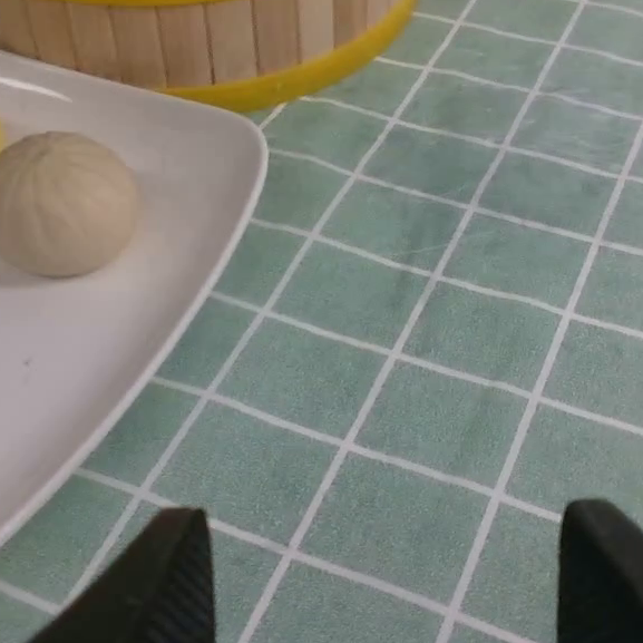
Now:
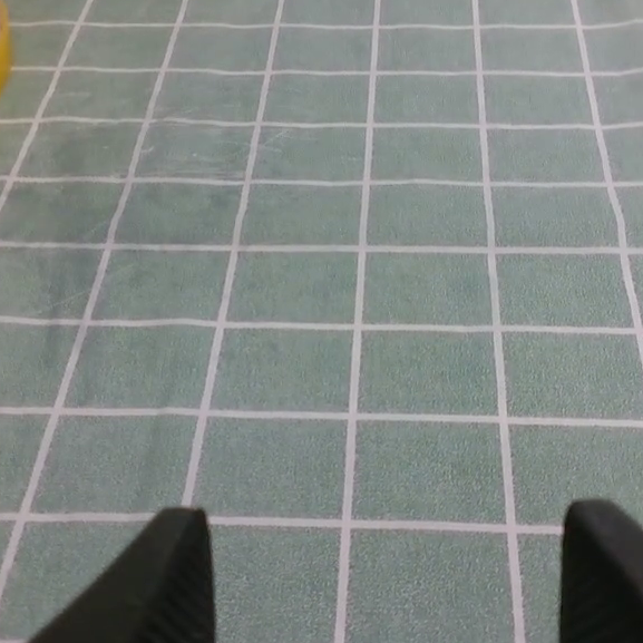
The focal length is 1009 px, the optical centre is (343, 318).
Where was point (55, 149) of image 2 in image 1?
[438, 101]
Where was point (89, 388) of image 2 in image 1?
[428, 341]
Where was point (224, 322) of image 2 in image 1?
[572, 313]
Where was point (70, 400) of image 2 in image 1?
[408, 348]
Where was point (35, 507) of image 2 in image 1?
[359, 440]
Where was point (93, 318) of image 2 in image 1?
[443, 274]
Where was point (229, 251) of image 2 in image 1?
[590, 242]
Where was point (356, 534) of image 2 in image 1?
out of view
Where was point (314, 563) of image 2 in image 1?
hidden
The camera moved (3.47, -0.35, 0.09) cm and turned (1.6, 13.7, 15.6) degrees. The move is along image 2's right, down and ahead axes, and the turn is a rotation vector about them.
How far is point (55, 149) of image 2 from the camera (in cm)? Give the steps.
In image 1: (438, 101)
Lens distortion: small
With the camera's turn undone = (438, 101) rotated by (-1.6, -13.7, -15.6) degrees = (140, 143)
Parallax in x = 140 - 55 = 85 px
Pixels from centre = 140 - 343 = -203 px
Depth = (focal length × move right - pixels from centre × move ahead) / parallax = (1009 × 3.47 - (-203) × 0.09) / 85 = (3501.23 - (-18.27)) / 85 = 3519.5 / 85 = 41.4 cm
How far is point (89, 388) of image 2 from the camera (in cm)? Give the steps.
In image 1: (428, 341)
Lens distortion: small
With the camera's turn undone = (428, 341) rotated by (-1.6, -13.7, -15.6) degrees = (195, 378)
Parallax in x = 195 - 89 = 106 px
Pixels from centre = 195 - 343 = -148 px
Depth = (focal length × move right - pixels from centre × move ahead) / parallax = (1009 × 3.47 - (-148) × 0.09) / 106 = (3501.23 - (-13.32)) / 106 = 3514.55 / 106 = 33.2 cm
